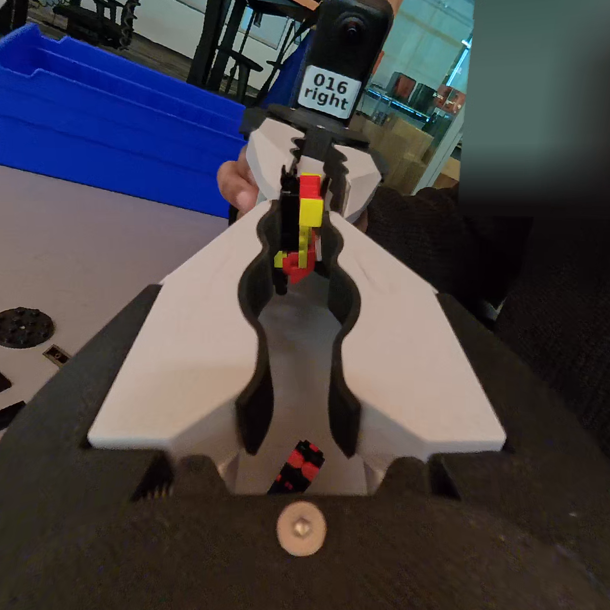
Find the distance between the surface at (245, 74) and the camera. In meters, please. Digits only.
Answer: 1.801
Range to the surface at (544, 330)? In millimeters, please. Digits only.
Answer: 263
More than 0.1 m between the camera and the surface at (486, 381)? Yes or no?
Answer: No.
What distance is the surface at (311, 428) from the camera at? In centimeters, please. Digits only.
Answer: 29.1
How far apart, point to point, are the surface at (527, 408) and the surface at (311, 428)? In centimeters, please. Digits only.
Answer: 23.1
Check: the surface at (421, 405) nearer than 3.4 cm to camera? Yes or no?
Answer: No.
